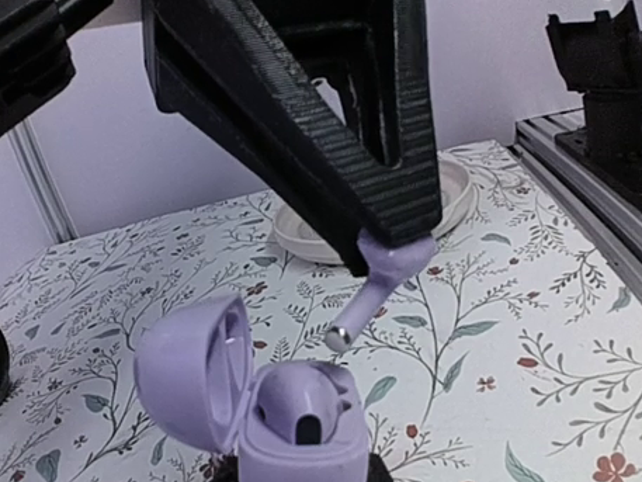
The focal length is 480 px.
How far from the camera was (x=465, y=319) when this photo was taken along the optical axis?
27.3 centimetres

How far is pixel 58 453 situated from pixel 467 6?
2.096 feet

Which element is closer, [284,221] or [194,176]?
[284,221]

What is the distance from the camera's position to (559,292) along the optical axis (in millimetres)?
266

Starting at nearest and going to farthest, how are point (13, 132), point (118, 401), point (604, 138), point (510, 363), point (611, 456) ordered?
point (611, 456), point (510, 363), point (118, 401), point (604, 138), point (13, 132)

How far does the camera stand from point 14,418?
0.950 ft

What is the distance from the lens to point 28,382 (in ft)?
1.081

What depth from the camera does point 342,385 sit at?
0.254ft

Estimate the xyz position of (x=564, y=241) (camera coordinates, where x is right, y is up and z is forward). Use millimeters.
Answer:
(176, -1, 317)

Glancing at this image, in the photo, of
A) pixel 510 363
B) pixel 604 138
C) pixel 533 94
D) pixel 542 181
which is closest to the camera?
pixel 510 363

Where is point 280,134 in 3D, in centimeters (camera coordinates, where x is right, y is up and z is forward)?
(-0.8, 2.2, 9.5)

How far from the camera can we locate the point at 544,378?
21.2cm

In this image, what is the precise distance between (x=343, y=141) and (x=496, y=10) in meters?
0.583

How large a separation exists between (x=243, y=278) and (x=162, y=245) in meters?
0.185

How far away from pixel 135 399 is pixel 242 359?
0.239 metres

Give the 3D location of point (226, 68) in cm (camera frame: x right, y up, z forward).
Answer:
(-1.9, 3.6, 9.3)

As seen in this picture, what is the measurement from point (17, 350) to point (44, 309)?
8.1cm

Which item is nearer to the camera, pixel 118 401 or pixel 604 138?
pixel 118 401

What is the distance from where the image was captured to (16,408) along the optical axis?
300mm

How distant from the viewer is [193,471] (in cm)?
21.8

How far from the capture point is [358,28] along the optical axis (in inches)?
4.58

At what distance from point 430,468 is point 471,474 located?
18 mm

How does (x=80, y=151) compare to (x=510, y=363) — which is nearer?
(x=510, y=363)
